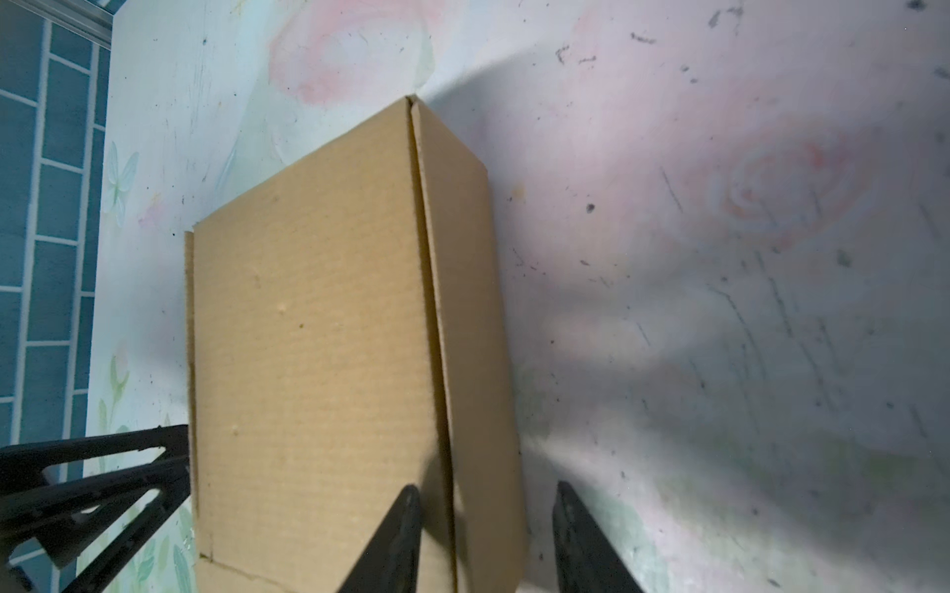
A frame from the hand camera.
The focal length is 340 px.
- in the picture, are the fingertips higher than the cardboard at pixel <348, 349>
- No.
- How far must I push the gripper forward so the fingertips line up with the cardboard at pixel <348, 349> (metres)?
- Roughly 0.038 metres ahead of the tips.
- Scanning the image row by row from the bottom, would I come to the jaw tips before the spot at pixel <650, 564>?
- No.
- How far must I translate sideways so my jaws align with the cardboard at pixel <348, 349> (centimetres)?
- Best guess: 4.6 centimetres to the left.
